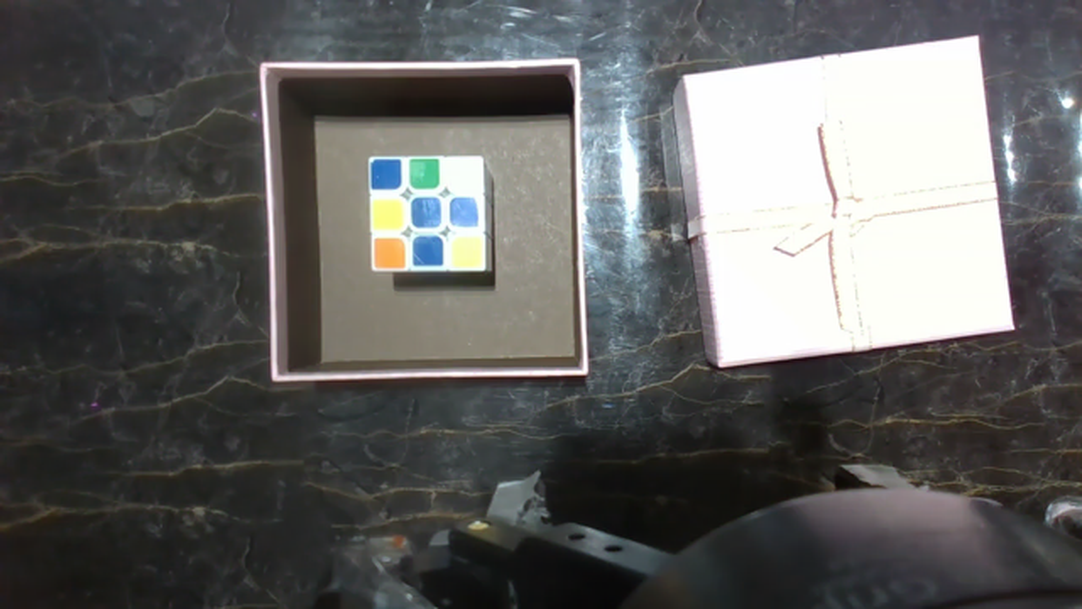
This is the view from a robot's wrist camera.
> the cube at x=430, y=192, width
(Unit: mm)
57 mm or so.
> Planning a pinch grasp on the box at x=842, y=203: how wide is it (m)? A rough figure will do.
Looks like 0.15 m.
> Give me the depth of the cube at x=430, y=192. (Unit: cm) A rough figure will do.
37 cm from the camera.
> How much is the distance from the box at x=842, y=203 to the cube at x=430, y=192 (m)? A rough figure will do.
0.21 m or so.
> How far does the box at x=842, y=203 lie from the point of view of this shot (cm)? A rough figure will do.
Looks like 39 cm.
